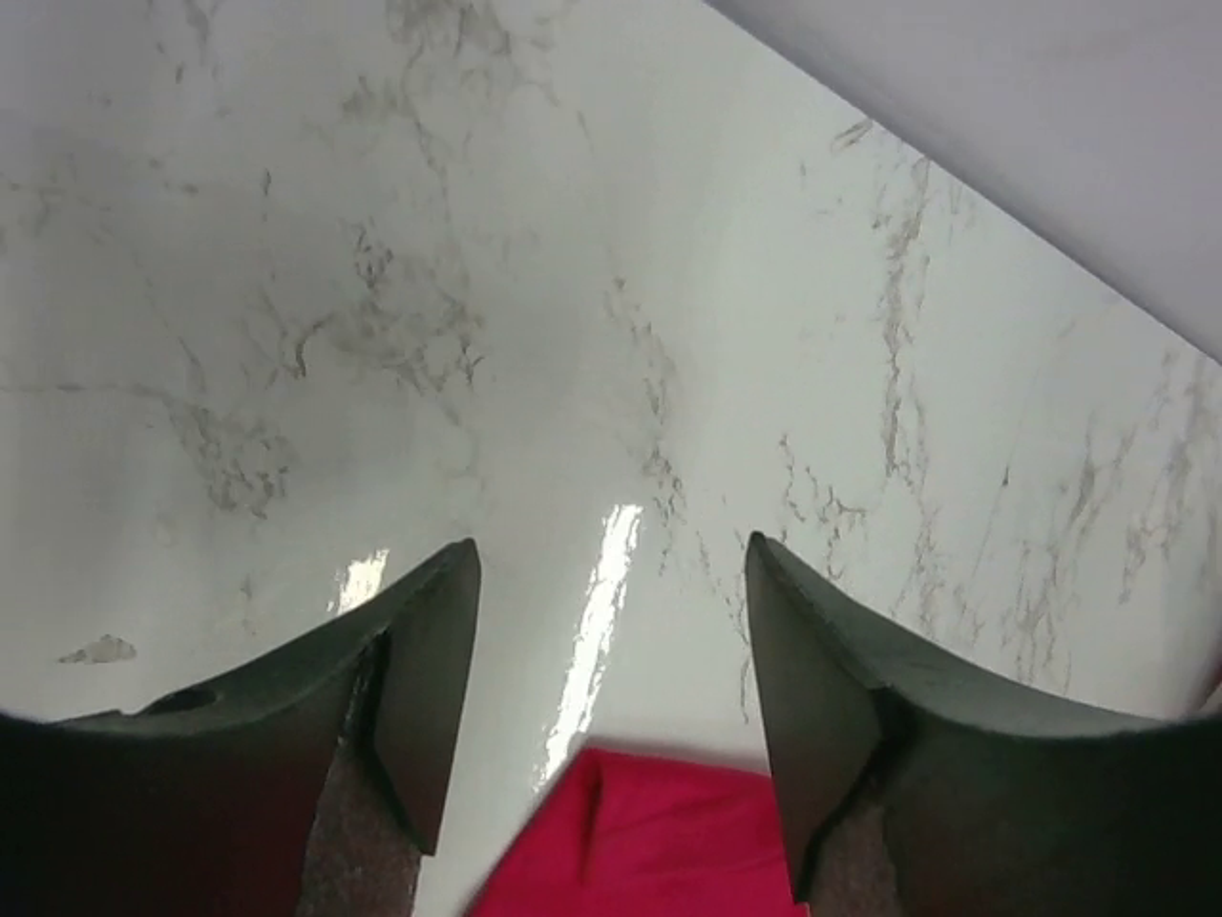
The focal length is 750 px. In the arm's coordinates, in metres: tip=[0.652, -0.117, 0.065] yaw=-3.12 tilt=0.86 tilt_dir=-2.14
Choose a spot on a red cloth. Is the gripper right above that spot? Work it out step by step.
Red cloth: at (634, 835)
Spot straight below the gripper: (520, 508)
Error right in the image ~ 0.039 m
Error up in the image ~ -0.112 m
Image right, in the arm's axes = (cos(yaw), sin(yaw)) = (cos(-3.12), sin(-3.12)) = (-1.000, -0.022)
Image up, in the arm's axes = (-sin(yaw), cos(yaw)) = (0.022, -1.000)
Move = error right * image right + error up * image up = 0.039 * (-1.000, -0.022) + (-0.112) * (0.022, -1.000) = (-0.041, 0.111) m
Goal = tip + move = (0.652, -0.117) + (-0.041, 0.111) = (0.611, -0.006) m
Distance to move = sqrt((-0.041)**2 + 0.111**2) = 0.118 m
Lined up (within 0.02 m)? 0.118 >= 0.02, so no
